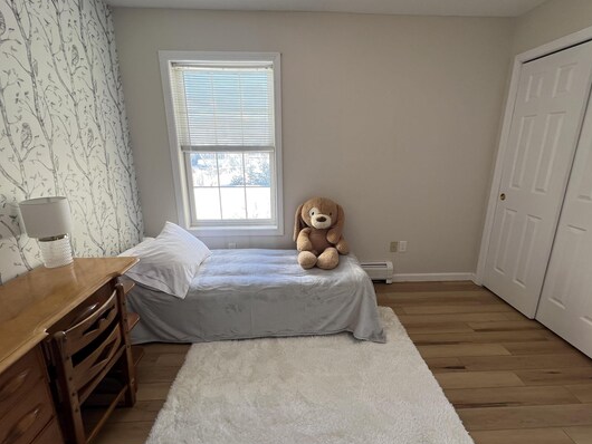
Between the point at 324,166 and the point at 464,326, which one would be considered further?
the point at 324,166

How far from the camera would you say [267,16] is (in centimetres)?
234

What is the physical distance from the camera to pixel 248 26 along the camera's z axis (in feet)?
7.71

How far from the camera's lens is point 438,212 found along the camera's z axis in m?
2.80

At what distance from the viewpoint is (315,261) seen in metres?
2.31

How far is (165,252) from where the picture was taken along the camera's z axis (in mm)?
2082

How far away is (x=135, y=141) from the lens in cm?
258

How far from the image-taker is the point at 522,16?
2.32m

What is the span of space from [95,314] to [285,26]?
241 centimetres

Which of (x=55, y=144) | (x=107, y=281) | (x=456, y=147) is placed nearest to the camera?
(x=107, y=281)

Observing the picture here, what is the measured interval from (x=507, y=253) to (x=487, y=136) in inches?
42.8

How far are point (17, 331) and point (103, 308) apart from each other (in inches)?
12.9

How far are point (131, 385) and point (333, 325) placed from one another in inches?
51.3

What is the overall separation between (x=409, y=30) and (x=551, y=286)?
91.7 inches

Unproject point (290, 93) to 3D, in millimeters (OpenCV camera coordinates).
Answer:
(-39, -1116, 2489)

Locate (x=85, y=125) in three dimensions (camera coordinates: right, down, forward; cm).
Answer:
(-147, -68, 205)

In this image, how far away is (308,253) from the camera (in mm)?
2317

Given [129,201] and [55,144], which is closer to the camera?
[55,144]

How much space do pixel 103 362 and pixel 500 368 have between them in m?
2.28

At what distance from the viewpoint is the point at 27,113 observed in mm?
1588

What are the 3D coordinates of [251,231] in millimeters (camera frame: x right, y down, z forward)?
(-425, 94, 2810)

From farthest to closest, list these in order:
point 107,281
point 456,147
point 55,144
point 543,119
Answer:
point 456,147, point 543,119, point 55,144, point 107,281

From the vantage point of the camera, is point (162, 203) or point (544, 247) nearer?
point (544, 247)
